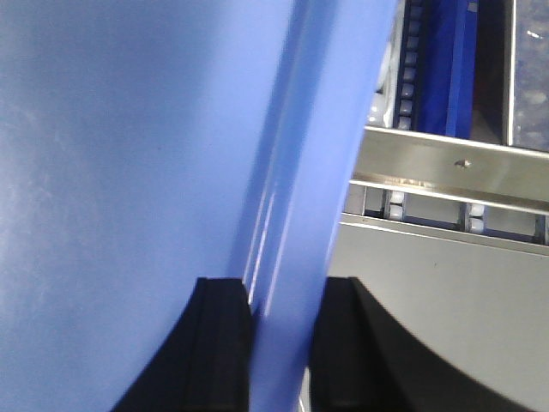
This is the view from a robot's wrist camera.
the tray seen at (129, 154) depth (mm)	163
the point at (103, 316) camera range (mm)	155
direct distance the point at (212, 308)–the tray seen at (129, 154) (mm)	90
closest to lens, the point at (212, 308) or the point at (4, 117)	point at (212, 308)
